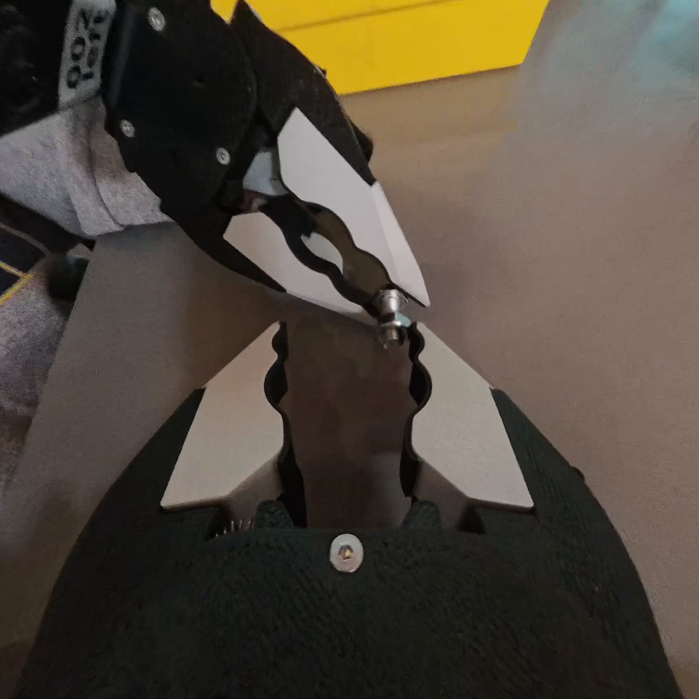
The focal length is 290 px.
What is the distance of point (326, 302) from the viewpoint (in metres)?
0.157

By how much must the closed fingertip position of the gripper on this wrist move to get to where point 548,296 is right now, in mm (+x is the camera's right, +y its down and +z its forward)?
(117, -18, 19)

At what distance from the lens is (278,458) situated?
2.80 inches

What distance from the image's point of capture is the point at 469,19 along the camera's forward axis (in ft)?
0.753

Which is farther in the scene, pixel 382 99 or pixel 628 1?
pixel 628 1

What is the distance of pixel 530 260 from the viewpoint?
0.184 meters

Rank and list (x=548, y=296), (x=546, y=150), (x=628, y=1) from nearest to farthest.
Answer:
1. (x=548, y=296)
2. (x=546, y=150)
3. (x=628, y=1)

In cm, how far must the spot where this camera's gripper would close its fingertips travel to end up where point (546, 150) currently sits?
21.2

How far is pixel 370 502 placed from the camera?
139mm

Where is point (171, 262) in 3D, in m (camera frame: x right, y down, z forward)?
(-0.129, -0.063, 0.213)

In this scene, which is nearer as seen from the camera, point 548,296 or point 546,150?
point 548,296

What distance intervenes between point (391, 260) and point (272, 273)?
6.2 centimetres

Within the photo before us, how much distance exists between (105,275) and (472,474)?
0.266 m

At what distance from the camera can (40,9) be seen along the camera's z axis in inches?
2.77

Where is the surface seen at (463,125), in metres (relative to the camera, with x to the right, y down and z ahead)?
(0.094, -0.184, 0.241)

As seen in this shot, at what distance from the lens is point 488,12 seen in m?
0.227

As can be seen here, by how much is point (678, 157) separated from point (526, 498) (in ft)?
0.956

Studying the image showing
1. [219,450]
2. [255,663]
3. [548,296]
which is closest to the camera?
[255,663]

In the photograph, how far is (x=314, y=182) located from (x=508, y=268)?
0.423ft

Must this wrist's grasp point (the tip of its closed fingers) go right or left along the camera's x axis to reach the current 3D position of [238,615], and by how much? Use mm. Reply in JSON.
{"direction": "left", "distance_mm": 16}

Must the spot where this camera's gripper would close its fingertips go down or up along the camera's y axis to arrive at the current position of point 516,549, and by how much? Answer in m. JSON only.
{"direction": "down", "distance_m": 0.050}

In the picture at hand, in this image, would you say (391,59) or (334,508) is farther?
(391,59)

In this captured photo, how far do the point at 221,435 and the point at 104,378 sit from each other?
0.154m

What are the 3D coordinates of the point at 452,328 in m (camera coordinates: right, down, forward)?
(0.060, -0.012, 0.170)

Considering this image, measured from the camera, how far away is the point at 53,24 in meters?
0.076

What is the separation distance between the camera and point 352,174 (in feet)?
0.401

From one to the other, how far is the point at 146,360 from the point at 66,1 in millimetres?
152
